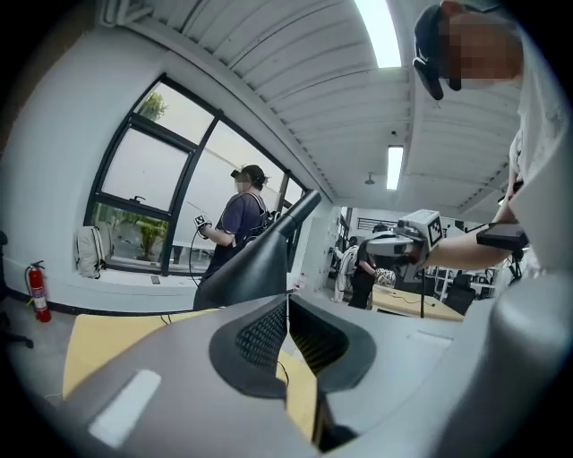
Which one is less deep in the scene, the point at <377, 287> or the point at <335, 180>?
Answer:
point at <377, 287>
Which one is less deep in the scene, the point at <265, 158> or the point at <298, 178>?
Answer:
point at <265, 158>
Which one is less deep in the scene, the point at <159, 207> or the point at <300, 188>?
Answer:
point at <159, 207>
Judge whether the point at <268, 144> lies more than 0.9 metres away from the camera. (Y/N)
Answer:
Y.
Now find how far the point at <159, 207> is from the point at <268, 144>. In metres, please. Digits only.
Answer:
1.81
